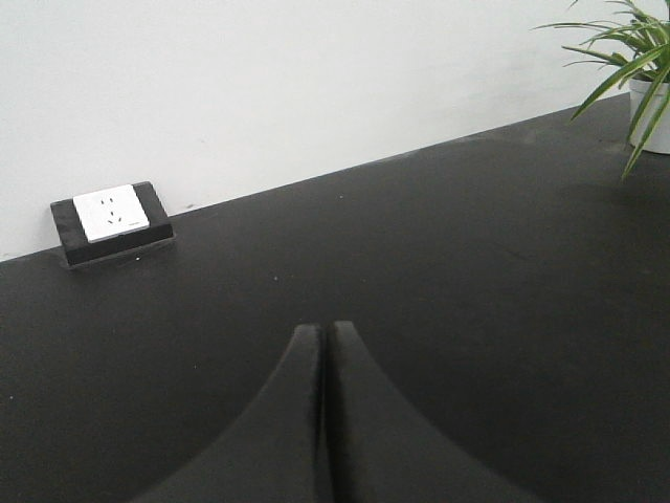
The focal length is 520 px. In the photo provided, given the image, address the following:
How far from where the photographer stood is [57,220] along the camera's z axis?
73.2 cm

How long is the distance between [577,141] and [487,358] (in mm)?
752

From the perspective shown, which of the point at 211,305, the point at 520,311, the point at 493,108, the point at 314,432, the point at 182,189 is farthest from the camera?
the point at 493,108

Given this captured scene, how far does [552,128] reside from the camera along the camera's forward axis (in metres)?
1.162

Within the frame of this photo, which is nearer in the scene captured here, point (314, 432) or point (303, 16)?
point (314, 432)

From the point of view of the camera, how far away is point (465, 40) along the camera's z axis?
107.4cm

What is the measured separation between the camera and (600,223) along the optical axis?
0.700m

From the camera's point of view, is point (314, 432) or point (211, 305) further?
point (211, 305)

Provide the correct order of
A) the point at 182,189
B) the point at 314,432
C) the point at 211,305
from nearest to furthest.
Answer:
1. the point at 314,432
2. the point at 211,305
3. the point at 182,189

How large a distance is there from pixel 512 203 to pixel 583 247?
16.2 centimetres

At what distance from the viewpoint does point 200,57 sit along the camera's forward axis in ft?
2.636

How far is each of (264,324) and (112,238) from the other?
1.018 feet

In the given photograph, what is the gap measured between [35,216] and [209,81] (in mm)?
329

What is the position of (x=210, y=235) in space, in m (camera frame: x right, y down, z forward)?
(-0.167, 0.010, 0.774)

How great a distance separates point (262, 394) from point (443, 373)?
39.8 cm

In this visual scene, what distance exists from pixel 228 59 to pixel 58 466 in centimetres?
62.9

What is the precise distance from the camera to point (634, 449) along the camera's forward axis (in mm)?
365

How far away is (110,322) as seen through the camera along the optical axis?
576 mm

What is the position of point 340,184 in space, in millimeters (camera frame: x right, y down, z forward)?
(34, -79, 929)

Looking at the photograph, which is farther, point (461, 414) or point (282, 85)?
point (282, 85)

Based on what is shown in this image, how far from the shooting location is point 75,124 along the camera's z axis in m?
0.744

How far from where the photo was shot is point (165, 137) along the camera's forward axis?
2.681ft

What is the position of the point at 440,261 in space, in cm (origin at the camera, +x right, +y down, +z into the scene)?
(14.7, 4.1, 64.2)
